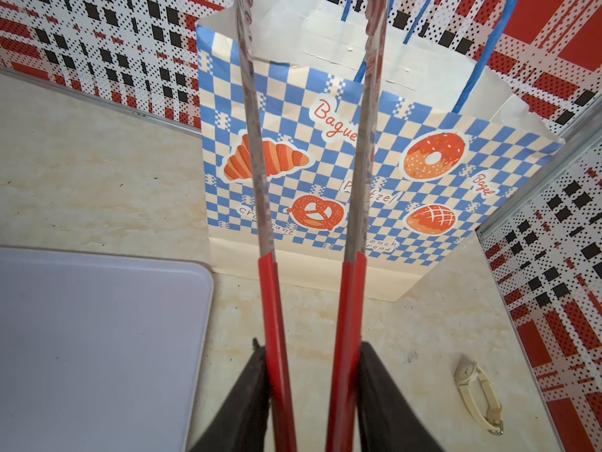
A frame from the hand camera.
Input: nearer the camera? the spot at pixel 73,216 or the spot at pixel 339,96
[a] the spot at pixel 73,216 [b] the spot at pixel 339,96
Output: [b]
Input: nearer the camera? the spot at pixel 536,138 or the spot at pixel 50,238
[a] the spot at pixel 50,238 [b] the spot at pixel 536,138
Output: [b]
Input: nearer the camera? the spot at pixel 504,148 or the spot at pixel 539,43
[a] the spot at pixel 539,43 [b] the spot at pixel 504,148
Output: [b]
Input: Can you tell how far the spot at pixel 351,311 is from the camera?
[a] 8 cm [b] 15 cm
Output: [a]
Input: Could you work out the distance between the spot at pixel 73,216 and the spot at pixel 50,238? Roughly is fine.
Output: 4 cm
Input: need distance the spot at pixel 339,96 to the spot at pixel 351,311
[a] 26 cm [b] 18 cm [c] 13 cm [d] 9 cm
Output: [c]
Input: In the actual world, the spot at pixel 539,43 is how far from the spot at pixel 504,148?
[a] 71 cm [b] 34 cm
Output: [b]
